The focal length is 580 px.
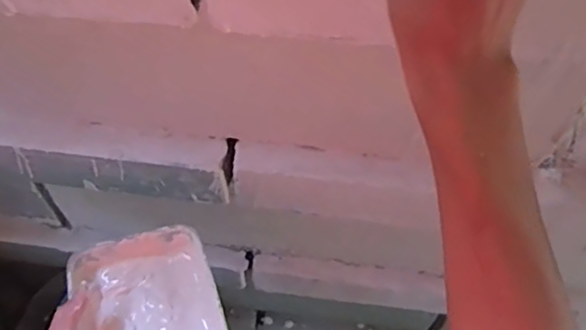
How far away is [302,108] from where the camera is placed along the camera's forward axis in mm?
623

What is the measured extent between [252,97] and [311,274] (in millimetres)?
332

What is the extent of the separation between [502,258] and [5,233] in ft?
2.561

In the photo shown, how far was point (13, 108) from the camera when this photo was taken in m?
0.619

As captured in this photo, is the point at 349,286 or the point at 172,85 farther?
the point at 349,286

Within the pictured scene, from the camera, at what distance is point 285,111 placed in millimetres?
624

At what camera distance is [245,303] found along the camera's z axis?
3.515ft

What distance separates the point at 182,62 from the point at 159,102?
5.1 centimetres

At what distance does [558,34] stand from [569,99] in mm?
124

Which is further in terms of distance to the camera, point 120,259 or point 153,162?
point 153,162

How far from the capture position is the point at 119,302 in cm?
49.3

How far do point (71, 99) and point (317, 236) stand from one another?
38.4 centimetres

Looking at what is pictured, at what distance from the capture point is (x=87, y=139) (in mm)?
624

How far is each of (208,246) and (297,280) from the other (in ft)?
0.465

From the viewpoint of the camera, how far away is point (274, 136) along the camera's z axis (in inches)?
24.87

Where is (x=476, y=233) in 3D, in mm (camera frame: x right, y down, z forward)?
(92, 35, 295)

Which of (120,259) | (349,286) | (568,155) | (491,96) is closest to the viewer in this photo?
(491,96)

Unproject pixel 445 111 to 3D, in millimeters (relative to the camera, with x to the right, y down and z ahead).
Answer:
(74, -26, 287)

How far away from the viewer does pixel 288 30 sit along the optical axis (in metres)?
0.437

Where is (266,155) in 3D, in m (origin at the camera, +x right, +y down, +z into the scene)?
(-0.029, -0.010, 0.624)

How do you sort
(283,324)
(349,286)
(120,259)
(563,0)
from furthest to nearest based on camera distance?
1. (283,324)
2. (349,286)
3. (120,259)
4. (563,0)

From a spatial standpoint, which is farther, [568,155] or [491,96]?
[568,155]

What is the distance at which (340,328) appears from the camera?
109.5 centimetres
